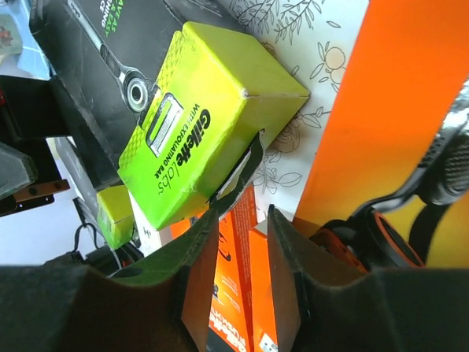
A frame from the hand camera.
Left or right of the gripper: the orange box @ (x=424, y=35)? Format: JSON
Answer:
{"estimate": "right"}
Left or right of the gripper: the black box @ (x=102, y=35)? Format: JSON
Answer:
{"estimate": "left"}
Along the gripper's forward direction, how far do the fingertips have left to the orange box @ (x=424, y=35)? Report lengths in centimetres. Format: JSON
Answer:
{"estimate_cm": 0.6}
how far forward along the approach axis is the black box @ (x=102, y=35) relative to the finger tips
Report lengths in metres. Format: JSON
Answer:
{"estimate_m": 0.084}
